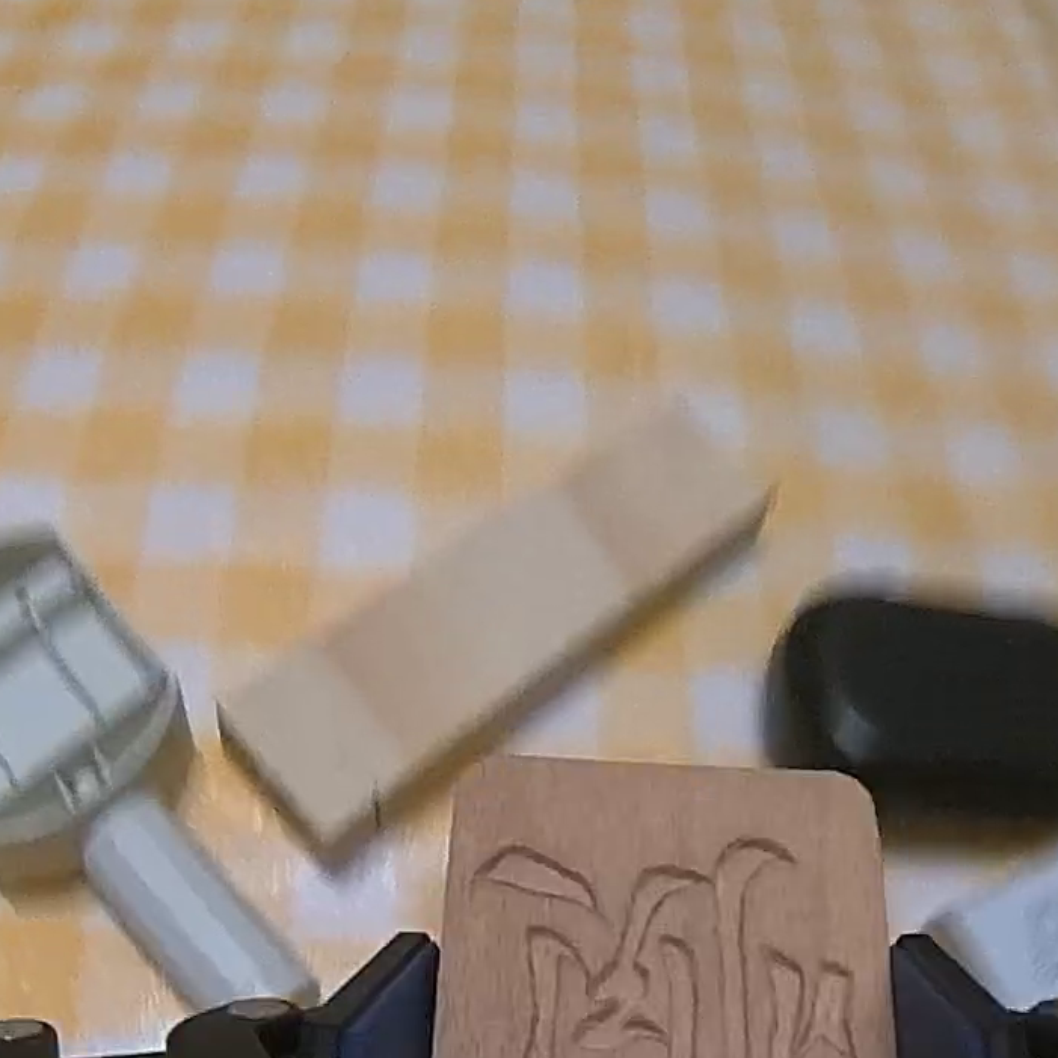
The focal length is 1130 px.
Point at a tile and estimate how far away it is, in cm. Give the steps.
Pixel: (658, 1014)
Endpoints: (438, 1010), (893, 1020)
Span in the image = √((893 − 438)² + (1020 − 1010)²) = 455 px
Physical span ≈ 5.1 cm
Depth = focal length × physical span / span in the image = 1130 × 5.1 / 455 = 12.7 cm
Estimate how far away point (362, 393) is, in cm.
25.6
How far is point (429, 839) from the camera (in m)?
0.210
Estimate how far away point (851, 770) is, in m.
0.213
